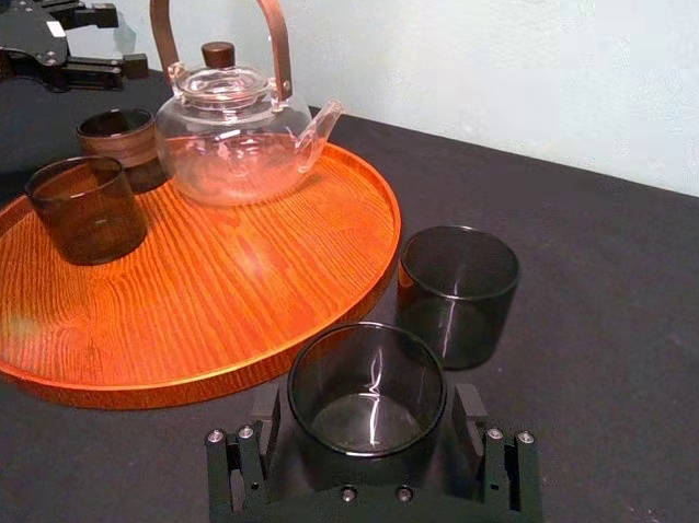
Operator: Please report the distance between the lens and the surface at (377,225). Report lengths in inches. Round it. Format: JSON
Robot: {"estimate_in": 14}
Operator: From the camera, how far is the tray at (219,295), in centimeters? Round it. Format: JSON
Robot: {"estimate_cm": 30}
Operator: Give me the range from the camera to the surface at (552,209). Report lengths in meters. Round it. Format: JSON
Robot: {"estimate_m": 0.38}
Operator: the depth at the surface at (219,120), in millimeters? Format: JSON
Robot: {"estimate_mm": 355}
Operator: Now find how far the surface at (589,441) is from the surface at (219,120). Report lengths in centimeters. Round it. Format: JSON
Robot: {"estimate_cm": 34}
